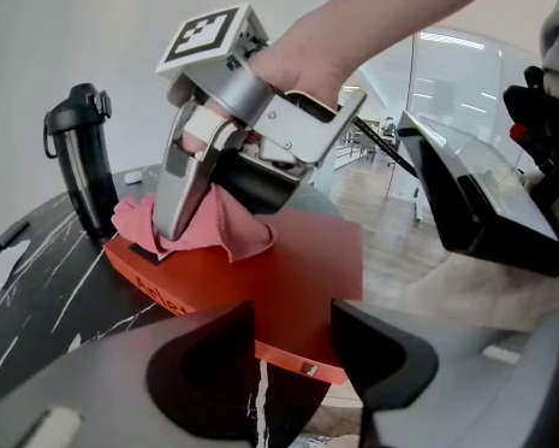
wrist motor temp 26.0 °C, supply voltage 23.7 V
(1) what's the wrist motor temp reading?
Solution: 26.0 °C
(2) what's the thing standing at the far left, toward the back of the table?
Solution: A black bottle with a lid
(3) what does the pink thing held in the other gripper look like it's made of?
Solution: It looks like soft fabric, maybe a towel material.
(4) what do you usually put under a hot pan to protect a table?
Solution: A trivet or heat mat
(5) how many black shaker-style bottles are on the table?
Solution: Just one
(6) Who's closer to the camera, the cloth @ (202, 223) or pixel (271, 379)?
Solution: Pixel (271, 379).
